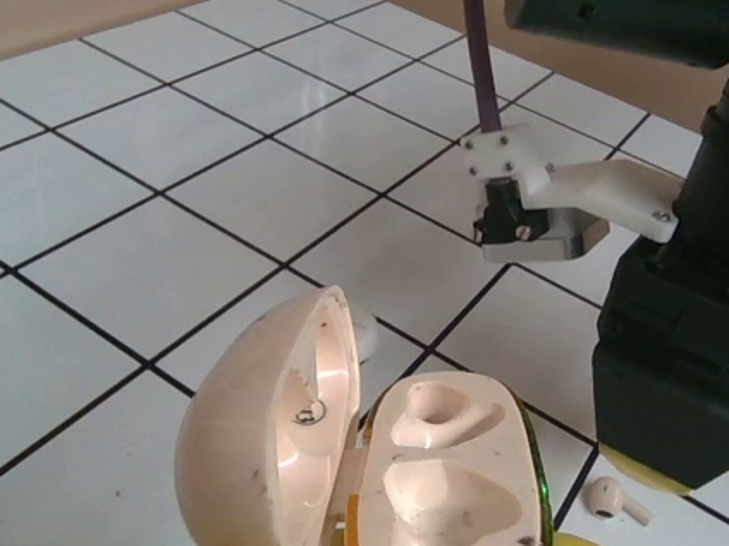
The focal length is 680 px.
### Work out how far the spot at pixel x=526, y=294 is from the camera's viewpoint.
approximately 405 millimeters

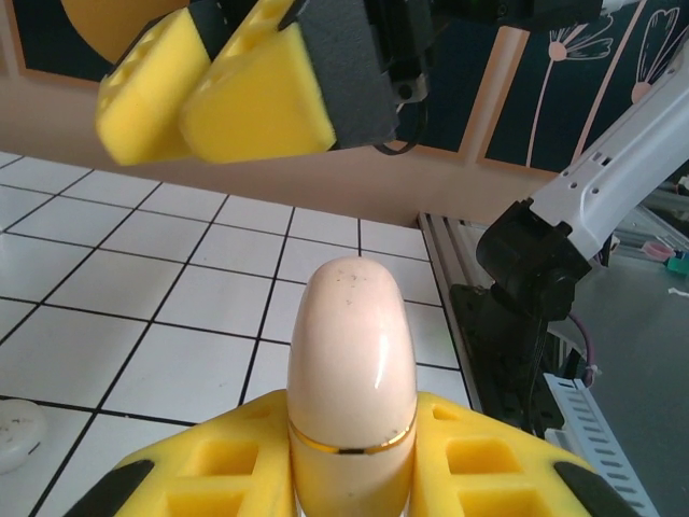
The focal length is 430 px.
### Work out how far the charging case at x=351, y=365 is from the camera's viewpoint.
approximately 64 millimeters

